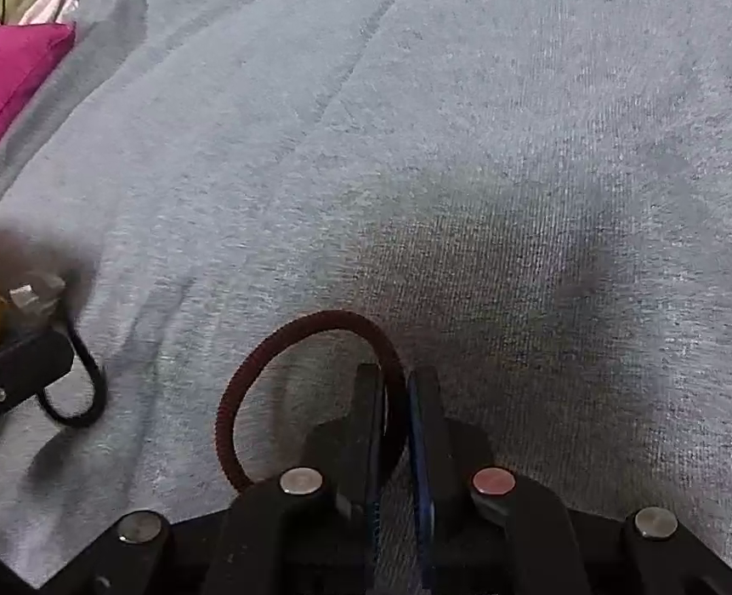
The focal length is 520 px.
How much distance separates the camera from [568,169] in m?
0.16

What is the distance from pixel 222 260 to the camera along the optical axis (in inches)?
8.05

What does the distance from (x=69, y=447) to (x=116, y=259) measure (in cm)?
9.8

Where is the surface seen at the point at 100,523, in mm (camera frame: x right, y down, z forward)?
(-99, 86, 166)

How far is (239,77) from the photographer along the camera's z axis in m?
0.29

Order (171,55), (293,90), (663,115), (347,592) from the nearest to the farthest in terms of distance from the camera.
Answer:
(347,592)
(663,115)
(293,90)
(171,55)

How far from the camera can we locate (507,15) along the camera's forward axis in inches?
8.66

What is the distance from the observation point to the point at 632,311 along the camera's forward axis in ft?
0.43

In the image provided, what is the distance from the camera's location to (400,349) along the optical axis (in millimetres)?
154

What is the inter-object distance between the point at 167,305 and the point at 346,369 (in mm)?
93

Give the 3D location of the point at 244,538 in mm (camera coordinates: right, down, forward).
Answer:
(-17, 34, 67)

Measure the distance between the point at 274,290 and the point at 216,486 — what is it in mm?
71

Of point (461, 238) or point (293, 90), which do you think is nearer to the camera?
point (461, 238)

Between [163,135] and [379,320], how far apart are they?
0.686 ft

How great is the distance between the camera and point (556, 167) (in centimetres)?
16.3

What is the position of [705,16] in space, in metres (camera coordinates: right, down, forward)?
(0.151, -0.121, 0.173)

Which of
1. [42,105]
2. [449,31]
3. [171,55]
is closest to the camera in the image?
[449,31]

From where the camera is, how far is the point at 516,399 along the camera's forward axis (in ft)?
0.44

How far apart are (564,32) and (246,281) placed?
0.563 ft

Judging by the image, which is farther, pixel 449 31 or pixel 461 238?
pixel 449 31

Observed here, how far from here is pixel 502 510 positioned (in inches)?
2.83

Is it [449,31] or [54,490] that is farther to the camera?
[449,31]

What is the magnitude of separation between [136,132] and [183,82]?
4.9 cm
